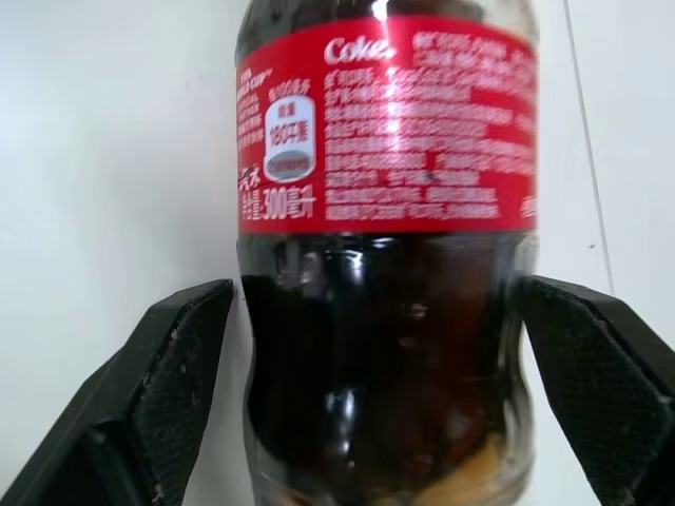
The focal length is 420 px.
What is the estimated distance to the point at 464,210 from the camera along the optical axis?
0.233 ft

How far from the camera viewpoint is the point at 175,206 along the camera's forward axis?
3.74 inches

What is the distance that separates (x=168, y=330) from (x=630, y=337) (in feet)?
0.244

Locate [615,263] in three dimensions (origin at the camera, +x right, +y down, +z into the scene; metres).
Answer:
(0.122, 0.004, 0.178)

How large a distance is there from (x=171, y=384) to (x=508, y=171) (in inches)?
2.71

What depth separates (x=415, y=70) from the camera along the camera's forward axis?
0.067 metres

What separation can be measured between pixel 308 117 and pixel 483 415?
6.4 cm

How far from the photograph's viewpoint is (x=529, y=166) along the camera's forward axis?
81 millimetres

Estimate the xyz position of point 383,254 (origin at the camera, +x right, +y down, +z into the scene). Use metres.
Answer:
(0.008, 0.000, 0.064)

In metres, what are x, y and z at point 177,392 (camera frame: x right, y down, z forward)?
(-0.026, 0.023, 0.069)

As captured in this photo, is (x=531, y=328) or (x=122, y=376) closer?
(x=122, y=376)

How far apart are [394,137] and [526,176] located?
31mm

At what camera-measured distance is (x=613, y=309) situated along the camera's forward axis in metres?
0.071

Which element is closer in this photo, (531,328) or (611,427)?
(611,427)

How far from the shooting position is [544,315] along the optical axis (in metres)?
0.085

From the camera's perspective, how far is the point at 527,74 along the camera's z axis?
7.9 centimetres

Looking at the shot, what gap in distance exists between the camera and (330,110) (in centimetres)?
6.9

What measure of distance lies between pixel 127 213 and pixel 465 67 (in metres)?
0.075

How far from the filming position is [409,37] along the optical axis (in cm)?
6.7

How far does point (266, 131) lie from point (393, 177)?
25 millimetres
